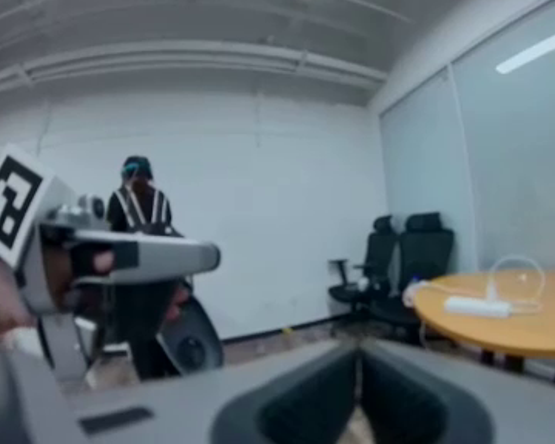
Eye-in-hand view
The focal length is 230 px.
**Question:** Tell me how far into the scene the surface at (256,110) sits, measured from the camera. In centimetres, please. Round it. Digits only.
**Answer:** 246

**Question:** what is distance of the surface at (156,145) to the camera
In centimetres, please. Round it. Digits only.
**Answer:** 235

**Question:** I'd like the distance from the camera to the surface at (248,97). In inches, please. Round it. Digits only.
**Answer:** 97

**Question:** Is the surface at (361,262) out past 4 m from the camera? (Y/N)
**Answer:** N

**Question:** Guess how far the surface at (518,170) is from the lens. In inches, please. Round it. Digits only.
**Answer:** 34

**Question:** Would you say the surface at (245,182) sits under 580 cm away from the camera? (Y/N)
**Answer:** Y

